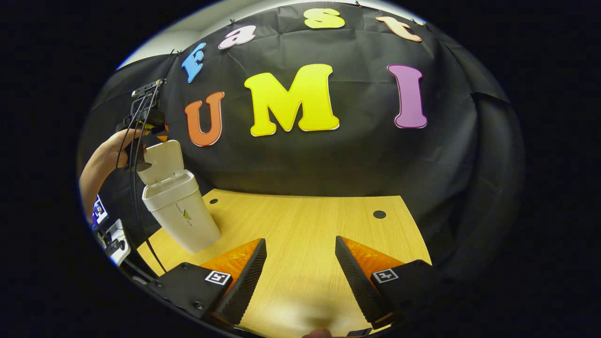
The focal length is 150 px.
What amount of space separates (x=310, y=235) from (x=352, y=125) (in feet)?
1.50

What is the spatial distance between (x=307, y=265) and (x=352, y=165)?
433 millimetres

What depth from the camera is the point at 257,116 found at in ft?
1.81

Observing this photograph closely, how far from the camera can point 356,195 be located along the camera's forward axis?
64.5 centimetres

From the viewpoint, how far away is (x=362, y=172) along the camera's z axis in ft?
1.88

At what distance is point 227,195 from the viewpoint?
79.2 cm

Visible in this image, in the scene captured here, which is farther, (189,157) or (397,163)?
(189,157)

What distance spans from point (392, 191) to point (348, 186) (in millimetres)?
215

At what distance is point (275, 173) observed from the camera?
0.66m

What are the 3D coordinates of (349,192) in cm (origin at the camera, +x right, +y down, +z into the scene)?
(21.9, 9.6, 64.2)

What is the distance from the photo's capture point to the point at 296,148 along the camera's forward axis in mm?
579

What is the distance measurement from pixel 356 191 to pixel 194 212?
63.9 cm

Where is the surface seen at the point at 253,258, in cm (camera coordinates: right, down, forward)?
(-3.9, 8.0, 10.1)

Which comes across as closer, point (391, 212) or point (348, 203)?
point (391, 212)

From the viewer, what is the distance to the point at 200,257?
355mm

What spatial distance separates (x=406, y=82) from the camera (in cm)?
34.8

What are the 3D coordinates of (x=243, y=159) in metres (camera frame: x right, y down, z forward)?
(-0.263, -0.070, 0.660)

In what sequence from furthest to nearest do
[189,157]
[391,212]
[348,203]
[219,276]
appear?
[189,157] > [348,203] > [391,212] > [219,276]

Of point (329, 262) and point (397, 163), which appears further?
point (397, 163)

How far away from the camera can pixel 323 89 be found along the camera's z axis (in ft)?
1.50

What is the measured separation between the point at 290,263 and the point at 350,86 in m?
0.68

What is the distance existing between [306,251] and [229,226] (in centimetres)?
34.0

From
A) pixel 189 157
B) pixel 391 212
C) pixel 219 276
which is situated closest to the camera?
pixel 219 276
